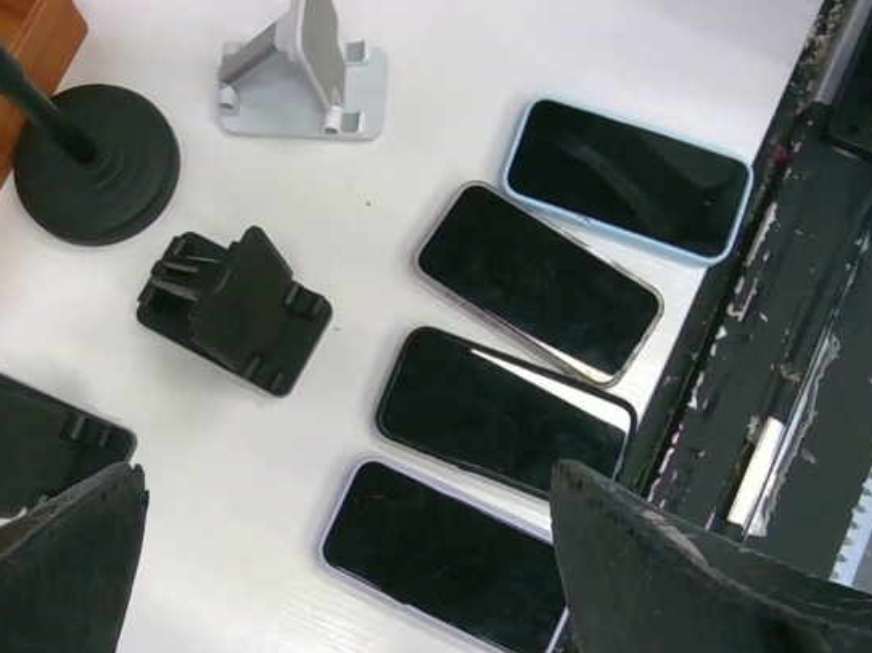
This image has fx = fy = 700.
1. Which horizontal direction in the frame leads the phone stand near (298, 108) to the holder near (23, 446)?
left
2. Which direction in the image, down or up, should the holder near (23, 446) be moved toward the phone stand near (298, 108)?
up
3. If the gripper travels 30cm the way it's pointing, do its fingertips stop short of the point level with the phone stand near (298, 108)?
yes
